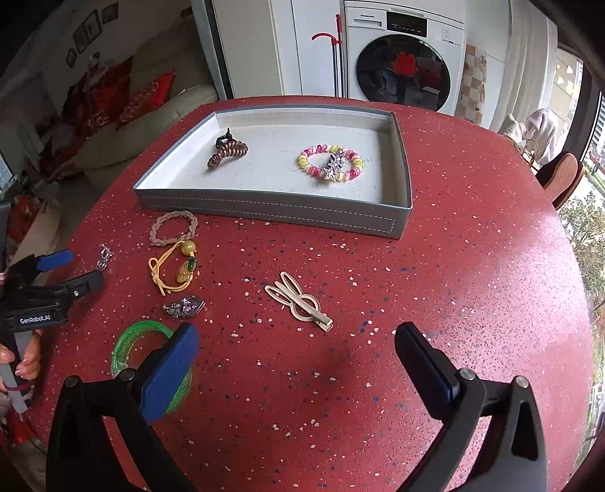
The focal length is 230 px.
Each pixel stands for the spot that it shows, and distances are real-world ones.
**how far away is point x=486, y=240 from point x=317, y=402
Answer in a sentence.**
The vector from point x=317, y=402 to point x=486, y=240 has a length of 21.3 cm.

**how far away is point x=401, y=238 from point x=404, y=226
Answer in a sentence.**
The vector from point x=404, y=226 to point x=401, y=238 has a length of 1.9 cm.

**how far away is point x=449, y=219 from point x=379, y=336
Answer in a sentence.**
The vector from point x=379, y=336 to point x=449, y=219 has a length of 14.2 cm.

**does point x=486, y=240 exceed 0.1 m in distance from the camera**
Yes

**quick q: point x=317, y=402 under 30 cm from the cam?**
Yes

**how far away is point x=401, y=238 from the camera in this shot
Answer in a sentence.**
The camera is separated from point x=401, y=238 by 18.6 cm.

